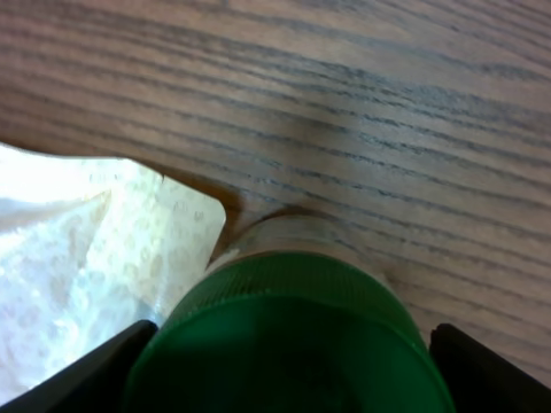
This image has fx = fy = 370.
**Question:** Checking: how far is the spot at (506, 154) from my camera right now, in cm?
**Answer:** 13.6 centimeters

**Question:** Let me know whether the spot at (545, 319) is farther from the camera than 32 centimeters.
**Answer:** no

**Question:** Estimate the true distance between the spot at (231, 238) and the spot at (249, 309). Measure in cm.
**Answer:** 8.8 centimeters

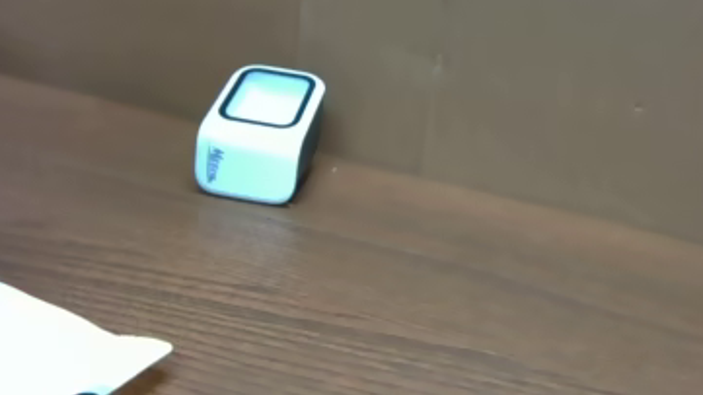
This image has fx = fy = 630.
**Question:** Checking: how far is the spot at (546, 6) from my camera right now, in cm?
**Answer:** 54.9 centimeters

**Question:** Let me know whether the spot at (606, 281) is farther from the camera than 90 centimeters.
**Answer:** no

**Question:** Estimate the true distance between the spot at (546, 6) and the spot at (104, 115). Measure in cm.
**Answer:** 47.9 centimeters

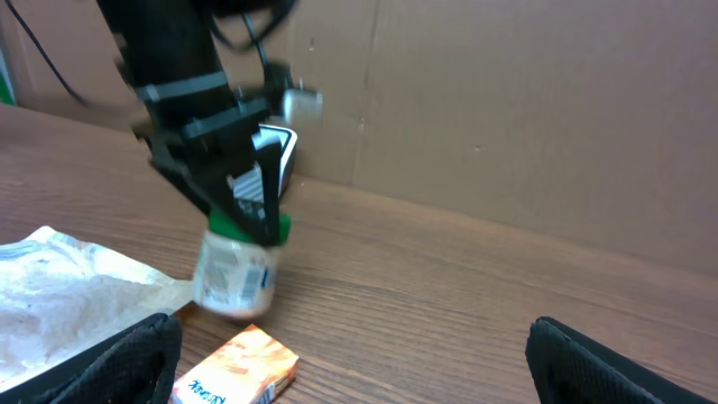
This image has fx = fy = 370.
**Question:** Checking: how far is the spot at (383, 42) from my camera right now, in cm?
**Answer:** 55.7 centimeters

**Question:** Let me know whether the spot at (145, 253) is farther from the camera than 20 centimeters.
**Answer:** yes

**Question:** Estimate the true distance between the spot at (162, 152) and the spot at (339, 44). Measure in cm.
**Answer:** 41.4 centimeters

